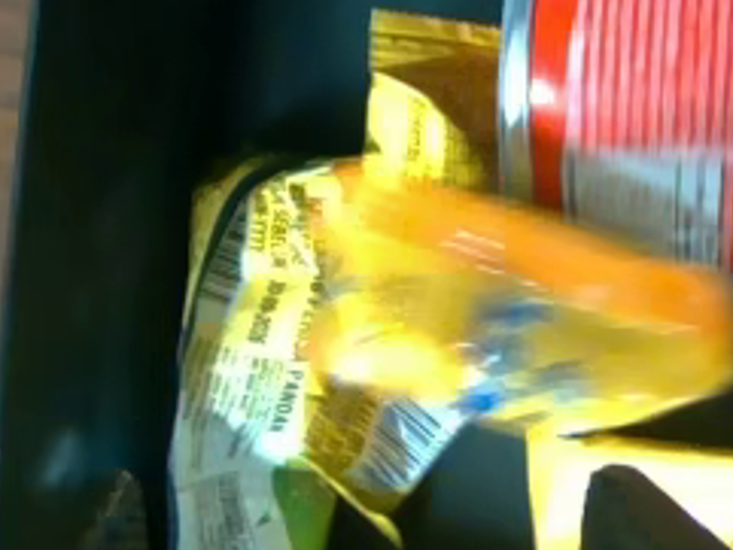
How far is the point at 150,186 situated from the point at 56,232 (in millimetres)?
32

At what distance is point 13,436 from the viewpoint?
17.5 centimetres

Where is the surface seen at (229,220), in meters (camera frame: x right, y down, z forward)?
(-0.028, -0.011, 0.202)

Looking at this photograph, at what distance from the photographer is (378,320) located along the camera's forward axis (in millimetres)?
155

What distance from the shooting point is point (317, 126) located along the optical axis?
0.780ft

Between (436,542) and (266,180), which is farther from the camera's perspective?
(436,542)

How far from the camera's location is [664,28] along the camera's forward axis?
147 mm

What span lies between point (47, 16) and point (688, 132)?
0.373 ft

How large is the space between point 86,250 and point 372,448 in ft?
0.224

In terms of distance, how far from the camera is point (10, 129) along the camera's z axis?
0.893ft

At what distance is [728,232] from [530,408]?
4.0cm

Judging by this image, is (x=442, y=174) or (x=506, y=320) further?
(x=442, y=174)

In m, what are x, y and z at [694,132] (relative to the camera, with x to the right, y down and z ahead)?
(0.048, -0.021, 0.145)

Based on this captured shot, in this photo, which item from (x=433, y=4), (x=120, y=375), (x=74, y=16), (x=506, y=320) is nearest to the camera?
(x=506, y=320)

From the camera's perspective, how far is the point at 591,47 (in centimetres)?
15.0

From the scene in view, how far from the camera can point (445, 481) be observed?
22.4 cm

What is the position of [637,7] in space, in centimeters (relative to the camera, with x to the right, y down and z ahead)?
(4.2, -4.1, 14.9)

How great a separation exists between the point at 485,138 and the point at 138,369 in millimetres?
88

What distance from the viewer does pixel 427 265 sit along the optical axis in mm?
151

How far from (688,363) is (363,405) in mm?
70

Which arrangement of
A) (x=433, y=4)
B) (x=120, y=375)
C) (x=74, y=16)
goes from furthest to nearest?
(x=433, y=4)
(x=120, y=375)
(x=74, y=16)

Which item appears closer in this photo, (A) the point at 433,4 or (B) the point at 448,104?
(B) the point at 448,104

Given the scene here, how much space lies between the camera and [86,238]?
19.1 cm
